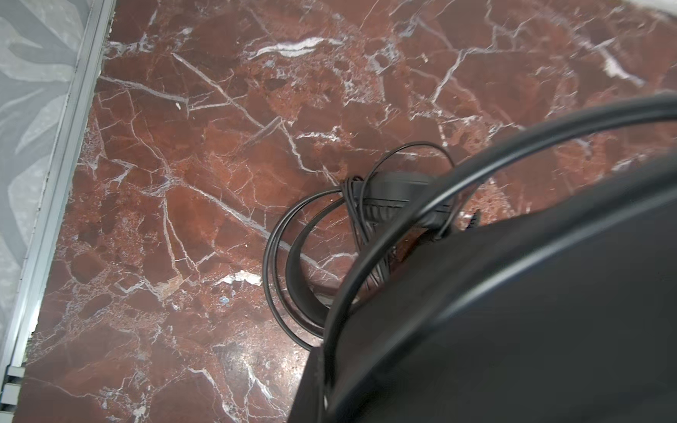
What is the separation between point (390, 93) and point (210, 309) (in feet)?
1.124

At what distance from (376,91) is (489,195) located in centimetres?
20.0

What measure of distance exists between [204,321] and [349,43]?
378mm

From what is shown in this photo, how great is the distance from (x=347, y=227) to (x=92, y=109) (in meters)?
0.336

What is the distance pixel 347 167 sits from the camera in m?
0.335

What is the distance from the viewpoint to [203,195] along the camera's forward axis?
31.4 centimetres

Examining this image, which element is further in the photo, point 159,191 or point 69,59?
point 69,59

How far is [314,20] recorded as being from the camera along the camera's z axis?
1.129ft

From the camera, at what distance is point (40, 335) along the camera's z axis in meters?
0.286

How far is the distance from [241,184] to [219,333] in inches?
6.71

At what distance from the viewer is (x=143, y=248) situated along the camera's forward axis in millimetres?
303

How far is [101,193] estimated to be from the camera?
11.91 inches

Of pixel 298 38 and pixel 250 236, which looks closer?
pixel 250 236

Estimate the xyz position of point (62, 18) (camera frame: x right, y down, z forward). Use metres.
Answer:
(-0.357, -0.233, 0.331)

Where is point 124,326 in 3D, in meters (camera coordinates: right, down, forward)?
(-0.251, 0.126, 0.295)

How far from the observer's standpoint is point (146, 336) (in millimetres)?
297

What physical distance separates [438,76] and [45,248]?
1.743 feet

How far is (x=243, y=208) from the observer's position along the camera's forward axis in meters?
0.318

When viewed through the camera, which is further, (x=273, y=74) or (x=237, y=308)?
(x=273, y=74)

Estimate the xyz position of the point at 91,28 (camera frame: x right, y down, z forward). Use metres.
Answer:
(-0.337, -0.233, 0.350)

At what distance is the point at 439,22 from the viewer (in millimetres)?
362
